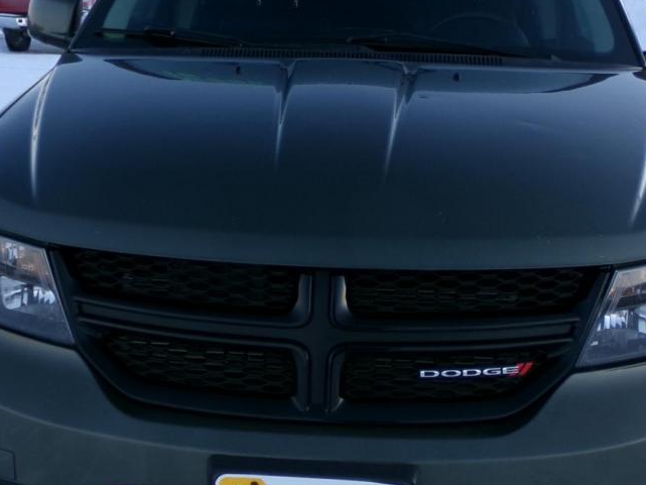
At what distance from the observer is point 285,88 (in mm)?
2180

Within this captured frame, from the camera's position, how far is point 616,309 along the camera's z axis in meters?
1.63

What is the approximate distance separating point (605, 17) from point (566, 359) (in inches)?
61.3

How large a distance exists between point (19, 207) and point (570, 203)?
1.00 meters

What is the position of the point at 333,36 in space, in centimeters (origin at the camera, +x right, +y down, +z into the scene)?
(3, -58, 268)

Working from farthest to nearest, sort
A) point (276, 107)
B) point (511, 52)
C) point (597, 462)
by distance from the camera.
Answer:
point (511, 52) > point (276, 107) > point (597, 462)

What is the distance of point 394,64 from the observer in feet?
8.03

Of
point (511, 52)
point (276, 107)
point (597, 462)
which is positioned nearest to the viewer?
point (597, 462)

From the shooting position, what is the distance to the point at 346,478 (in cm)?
152

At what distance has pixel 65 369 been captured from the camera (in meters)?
1.64

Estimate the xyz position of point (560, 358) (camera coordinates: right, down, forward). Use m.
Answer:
(0.41, 0.20, 1.61)

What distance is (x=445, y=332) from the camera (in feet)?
5.13

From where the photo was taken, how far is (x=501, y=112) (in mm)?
2077

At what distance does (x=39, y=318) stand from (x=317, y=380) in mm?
524

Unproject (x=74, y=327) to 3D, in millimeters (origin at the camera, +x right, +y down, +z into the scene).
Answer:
(-440, 150, 1664)

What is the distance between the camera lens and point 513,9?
2.84 metres

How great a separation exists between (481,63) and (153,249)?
125 cm

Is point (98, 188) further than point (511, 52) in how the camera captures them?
No

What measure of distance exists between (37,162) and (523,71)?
4.17ft

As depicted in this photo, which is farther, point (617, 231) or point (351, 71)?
point (351, 71)

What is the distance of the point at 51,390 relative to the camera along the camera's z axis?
1.64 m

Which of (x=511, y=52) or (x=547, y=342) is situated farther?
(x=511, y=52)

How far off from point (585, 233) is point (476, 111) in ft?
1.75
